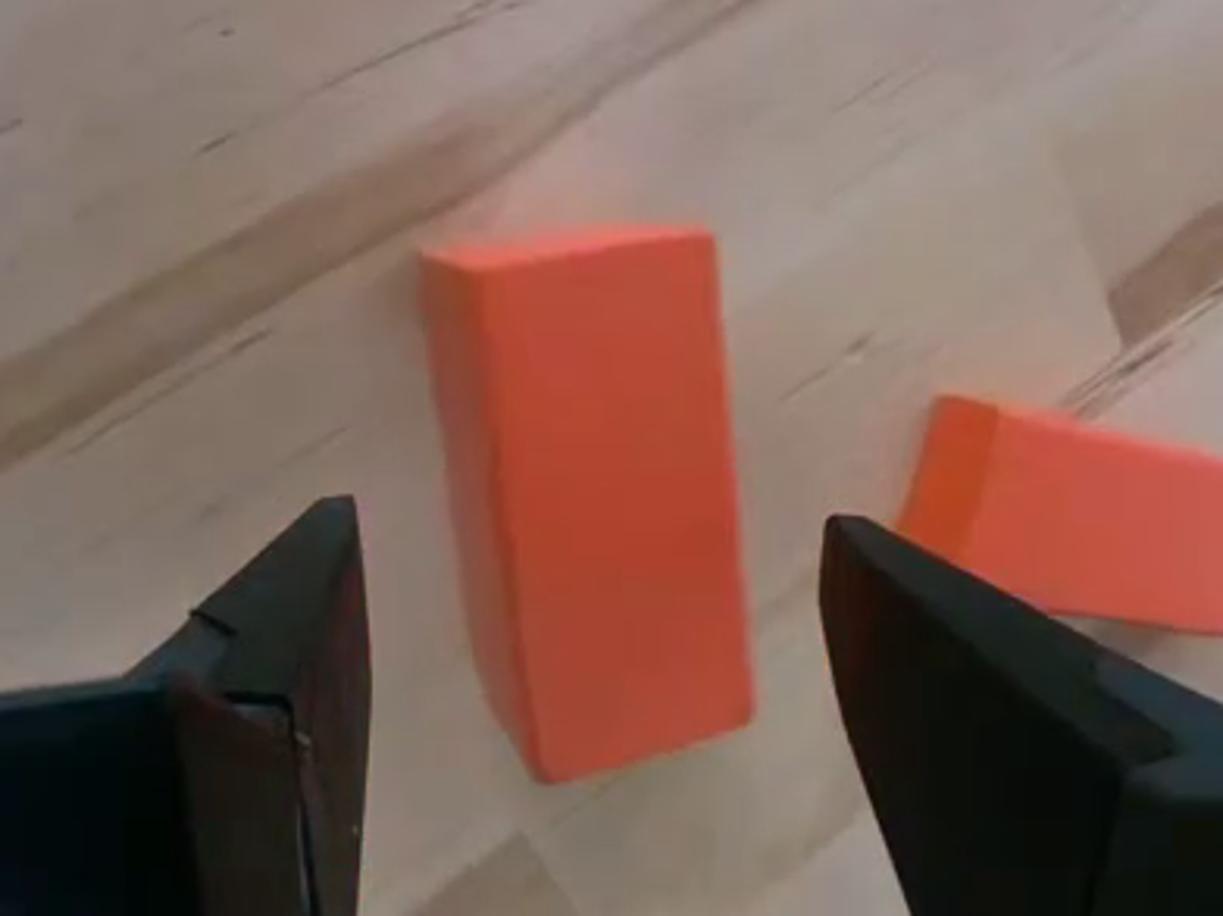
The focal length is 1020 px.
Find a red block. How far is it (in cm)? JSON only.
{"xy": [577, 345], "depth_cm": 10.8}
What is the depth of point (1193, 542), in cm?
15.9
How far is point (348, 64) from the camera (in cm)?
12.3
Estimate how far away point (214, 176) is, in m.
0.120
